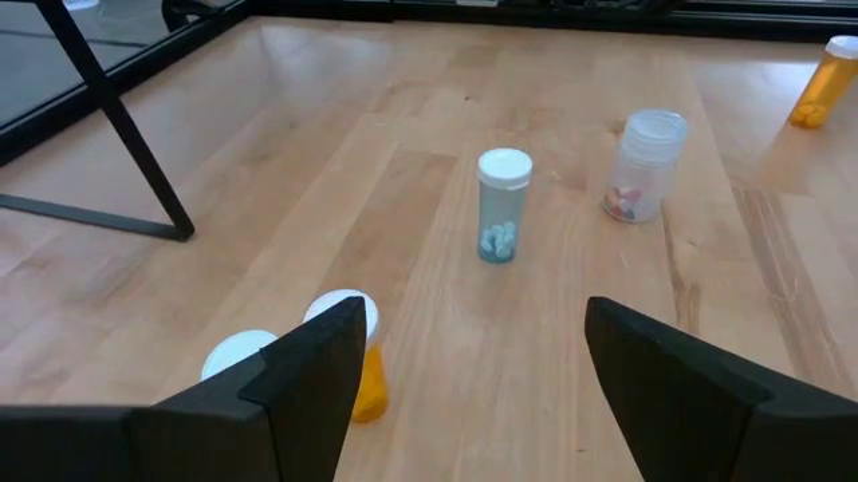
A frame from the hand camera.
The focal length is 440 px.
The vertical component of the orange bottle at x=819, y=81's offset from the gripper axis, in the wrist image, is six centimetres up.
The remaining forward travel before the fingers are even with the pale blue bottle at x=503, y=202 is eleven centimetres.
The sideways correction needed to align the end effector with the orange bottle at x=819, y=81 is twenty-seven centimetres to the right.
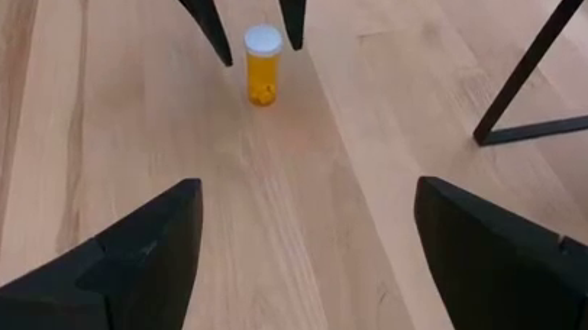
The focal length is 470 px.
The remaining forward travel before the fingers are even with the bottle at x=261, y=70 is twenty-three centimetres.
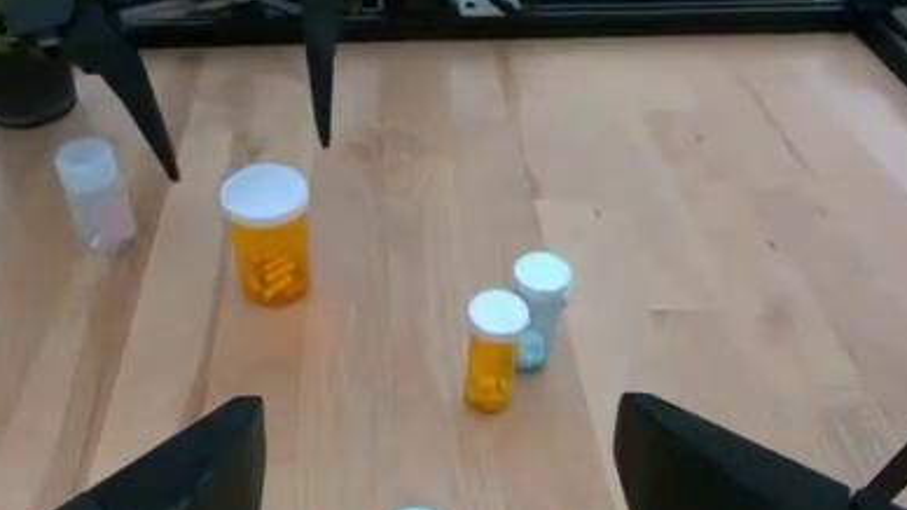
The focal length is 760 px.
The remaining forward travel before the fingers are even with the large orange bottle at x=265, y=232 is twenty-seven centimetres.
